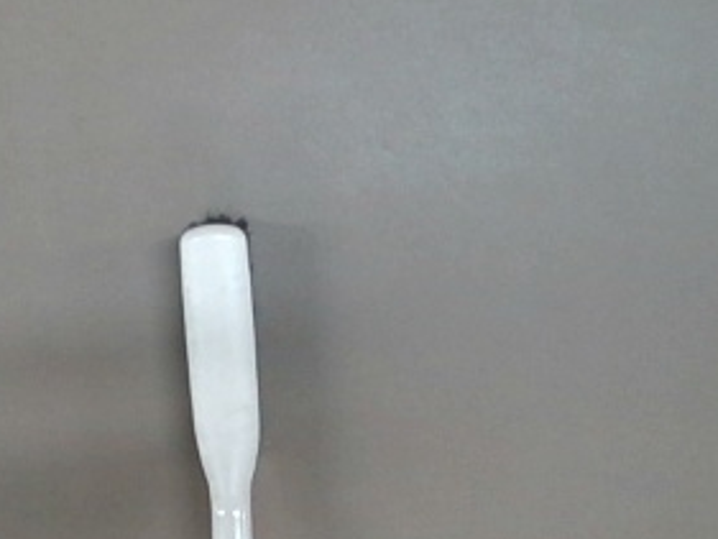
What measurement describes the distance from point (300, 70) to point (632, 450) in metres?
0.31

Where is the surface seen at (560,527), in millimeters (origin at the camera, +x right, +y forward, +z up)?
(124, 635, -162)

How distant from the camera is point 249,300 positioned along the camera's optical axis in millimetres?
591

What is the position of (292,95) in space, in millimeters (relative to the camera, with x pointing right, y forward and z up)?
(-42, 604, 105)

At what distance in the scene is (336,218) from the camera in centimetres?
61.4

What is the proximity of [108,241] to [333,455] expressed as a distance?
19.5 centimetres

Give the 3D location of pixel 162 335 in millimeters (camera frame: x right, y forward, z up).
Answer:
(-124, 612, -42)

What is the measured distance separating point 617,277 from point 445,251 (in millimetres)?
104

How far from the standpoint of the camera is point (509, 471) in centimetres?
63.2

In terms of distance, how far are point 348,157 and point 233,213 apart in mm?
78

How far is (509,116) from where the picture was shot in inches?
24.19

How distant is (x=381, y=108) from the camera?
1.997ft

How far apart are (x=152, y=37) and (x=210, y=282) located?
0.509 feet

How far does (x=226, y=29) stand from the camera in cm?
59.8

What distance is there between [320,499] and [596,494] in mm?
171

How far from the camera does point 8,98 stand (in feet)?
1.94

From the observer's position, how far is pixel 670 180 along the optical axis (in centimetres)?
62.4

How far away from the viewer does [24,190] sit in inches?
23.51
